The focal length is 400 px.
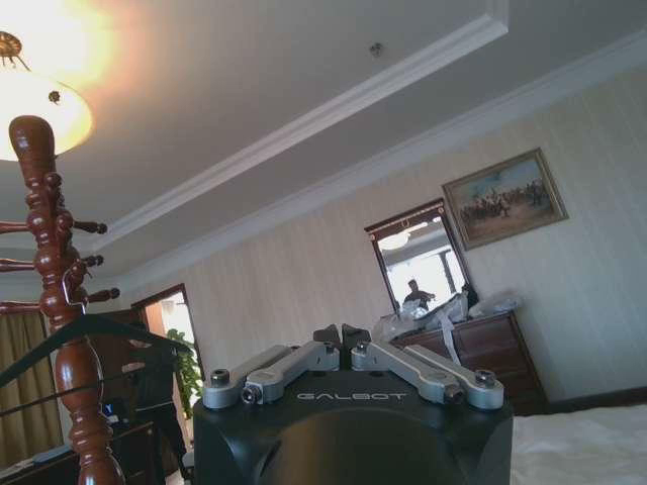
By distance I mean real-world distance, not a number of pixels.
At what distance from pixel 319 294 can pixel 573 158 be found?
246.5 cm

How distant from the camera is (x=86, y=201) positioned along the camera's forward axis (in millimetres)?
3217

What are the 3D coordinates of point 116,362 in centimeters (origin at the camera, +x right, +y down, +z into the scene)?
(-235.8, 135.6, 458.6)

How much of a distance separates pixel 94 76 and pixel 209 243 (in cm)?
274.8

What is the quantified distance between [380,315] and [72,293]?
3.082m

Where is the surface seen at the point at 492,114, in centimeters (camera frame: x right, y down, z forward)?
(147.3, -111.6, 333.1)

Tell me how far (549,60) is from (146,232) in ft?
12.286

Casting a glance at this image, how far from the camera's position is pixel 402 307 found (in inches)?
138.98

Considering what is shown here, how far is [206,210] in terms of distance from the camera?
3.767 meters

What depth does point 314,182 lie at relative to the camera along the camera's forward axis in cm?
388.5

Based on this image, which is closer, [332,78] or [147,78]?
[147,78]

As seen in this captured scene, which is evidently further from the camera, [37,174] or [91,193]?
[91,193]

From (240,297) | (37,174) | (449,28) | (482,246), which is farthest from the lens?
(240,297)

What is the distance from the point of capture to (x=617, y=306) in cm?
288.8

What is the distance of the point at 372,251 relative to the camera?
3729 millimetres

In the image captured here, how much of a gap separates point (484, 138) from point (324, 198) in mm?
1559

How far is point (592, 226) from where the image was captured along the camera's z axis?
2.985 meters

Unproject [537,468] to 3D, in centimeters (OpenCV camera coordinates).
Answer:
(59.2, 60.3, 106.3)

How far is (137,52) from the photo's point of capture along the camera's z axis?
75.45 inches

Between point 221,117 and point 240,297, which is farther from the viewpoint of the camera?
point 240,297

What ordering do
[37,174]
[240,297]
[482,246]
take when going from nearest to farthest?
[37,174], [482,246], [240,297]

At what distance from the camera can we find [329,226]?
3941 millimetres

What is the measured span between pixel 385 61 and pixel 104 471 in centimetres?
256.8
